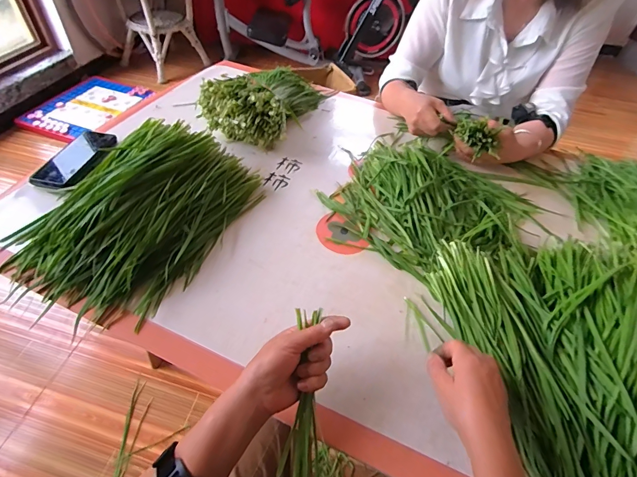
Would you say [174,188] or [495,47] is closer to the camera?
[174,188]

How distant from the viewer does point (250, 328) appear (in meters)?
0.49

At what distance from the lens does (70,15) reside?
1915 mm

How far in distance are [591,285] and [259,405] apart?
0.47m

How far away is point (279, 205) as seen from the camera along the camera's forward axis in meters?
0.64

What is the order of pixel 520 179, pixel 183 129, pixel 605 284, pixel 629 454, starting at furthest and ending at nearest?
1. pixel 520 179
2. pixel 183 129
3. pixel 605 284
4. pixel 629 454

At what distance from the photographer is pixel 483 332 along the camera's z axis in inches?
18.82

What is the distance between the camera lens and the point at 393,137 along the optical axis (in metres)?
0.83

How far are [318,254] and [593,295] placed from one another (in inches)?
15.16

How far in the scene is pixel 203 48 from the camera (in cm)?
249.8

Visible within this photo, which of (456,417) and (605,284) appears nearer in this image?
(456,417)

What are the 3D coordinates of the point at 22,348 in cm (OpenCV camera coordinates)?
(-94.6, 35.3, 109.5)

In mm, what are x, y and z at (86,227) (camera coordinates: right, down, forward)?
(-328, -15, 483)

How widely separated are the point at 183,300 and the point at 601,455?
52.7 cm

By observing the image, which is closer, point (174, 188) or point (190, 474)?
point (190, 474)

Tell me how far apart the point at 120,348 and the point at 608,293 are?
1.18 m

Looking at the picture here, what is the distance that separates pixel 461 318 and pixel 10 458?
47.48 inches

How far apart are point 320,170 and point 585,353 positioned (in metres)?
0.50

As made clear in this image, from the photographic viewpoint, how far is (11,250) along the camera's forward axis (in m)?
0.51

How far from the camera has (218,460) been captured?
0.35 metres

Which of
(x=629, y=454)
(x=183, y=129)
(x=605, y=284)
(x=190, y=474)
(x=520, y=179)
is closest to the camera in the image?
(x=190, y=474)

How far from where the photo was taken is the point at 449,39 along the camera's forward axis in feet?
2.72

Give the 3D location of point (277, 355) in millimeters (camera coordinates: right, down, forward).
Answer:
(-44, 122, 372)
